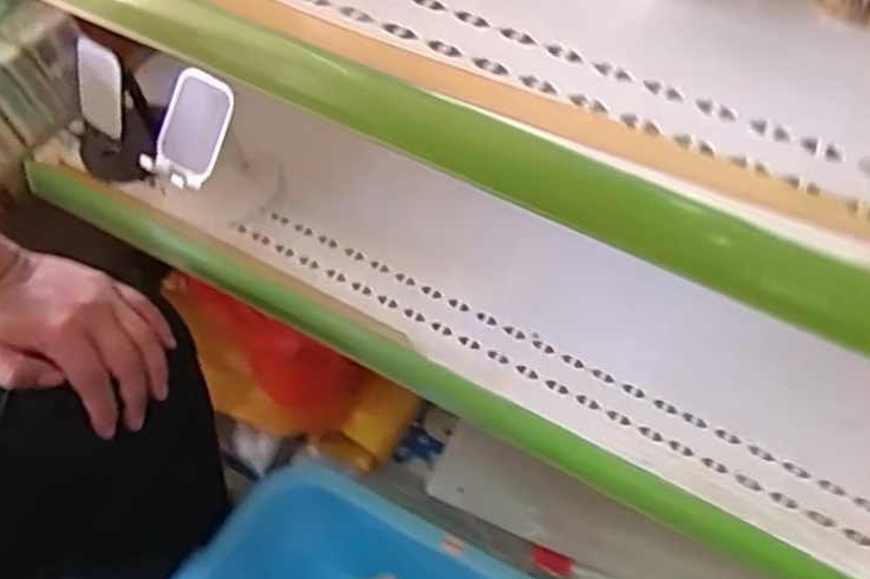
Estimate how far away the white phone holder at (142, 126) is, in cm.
67.1
